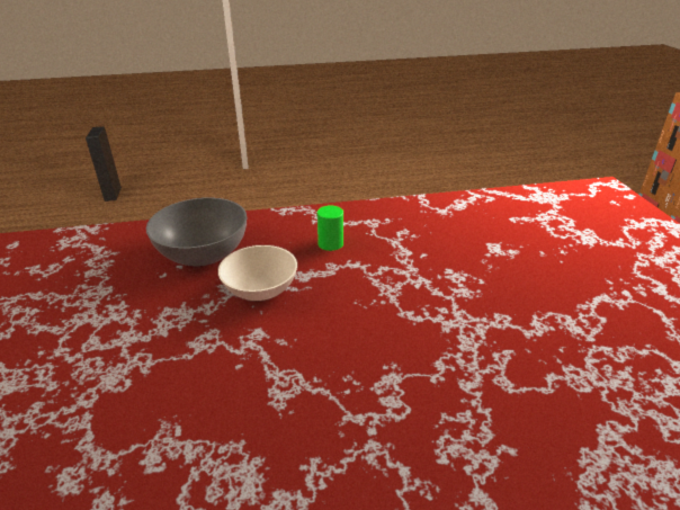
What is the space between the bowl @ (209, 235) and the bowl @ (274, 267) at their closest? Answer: 14mm
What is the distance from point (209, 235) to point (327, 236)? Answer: 237mm
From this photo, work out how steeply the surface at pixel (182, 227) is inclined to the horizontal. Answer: 52 deg
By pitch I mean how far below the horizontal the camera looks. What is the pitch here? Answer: 35 deg
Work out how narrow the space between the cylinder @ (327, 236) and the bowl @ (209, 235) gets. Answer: 129mm
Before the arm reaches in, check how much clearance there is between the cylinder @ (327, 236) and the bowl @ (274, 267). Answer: 92mm
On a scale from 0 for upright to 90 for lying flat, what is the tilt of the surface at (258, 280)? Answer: 88 deg
